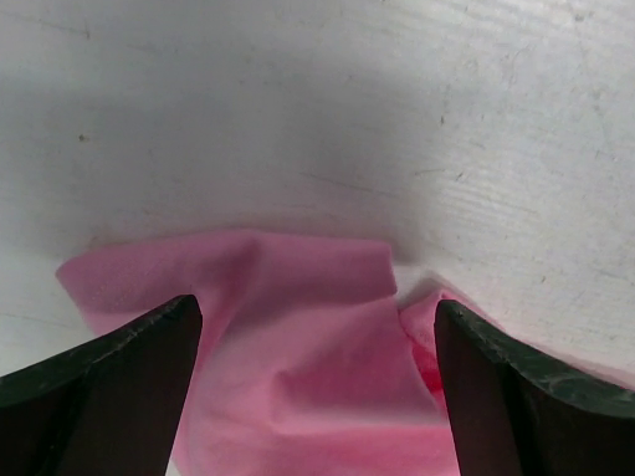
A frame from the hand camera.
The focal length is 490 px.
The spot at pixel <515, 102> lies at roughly 137 mm from the camera.
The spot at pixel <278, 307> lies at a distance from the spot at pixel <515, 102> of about 96 mm.
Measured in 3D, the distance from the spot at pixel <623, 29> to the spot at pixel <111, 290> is 167 mm.
